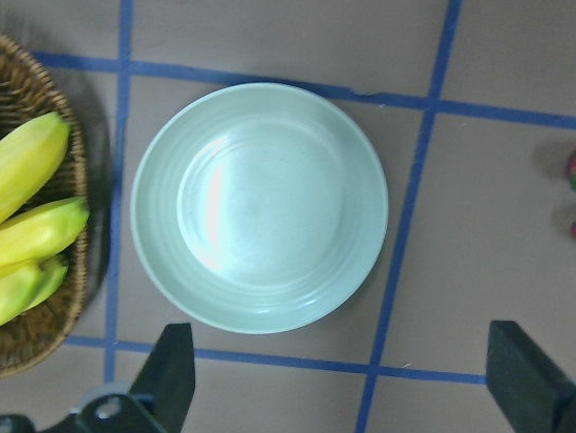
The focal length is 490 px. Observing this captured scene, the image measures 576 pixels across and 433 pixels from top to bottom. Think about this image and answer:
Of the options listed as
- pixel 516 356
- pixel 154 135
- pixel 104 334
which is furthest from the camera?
pixel 104 334

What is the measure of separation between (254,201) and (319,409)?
0.689 ft

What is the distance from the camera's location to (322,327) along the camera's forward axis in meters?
0.433

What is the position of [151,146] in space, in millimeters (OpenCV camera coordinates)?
(-100, -51, 364)

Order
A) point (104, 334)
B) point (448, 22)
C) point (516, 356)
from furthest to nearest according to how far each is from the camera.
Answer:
point (104, 334), point (448, 22), point (516, 356)

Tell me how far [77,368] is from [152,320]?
0.087 metres

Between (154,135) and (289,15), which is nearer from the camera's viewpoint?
(289,15)

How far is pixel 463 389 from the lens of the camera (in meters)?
0.449

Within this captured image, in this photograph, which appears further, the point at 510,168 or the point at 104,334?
the point at 104,334

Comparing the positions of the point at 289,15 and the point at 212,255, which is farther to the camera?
the point at 212,255

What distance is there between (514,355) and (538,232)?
12.61 inches

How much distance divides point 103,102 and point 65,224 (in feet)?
0.330

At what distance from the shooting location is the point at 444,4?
1.165ft

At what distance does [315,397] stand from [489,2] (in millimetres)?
361

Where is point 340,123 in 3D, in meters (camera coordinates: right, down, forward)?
(0.039, -0.068, 0.360)

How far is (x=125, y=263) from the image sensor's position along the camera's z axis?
419mm

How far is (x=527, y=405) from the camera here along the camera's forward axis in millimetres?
116

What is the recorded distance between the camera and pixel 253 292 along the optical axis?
41.1 centimetres

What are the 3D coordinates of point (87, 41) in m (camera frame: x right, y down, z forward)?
(-0.150, -0.131, 0.370)

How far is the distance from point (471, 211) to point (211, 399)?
0.287 meters

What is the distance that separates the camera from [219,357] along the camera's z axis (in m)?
0.444

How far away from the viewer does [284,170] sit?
1.266ft

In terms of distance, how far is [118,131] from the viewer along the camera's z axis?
1.273 ft
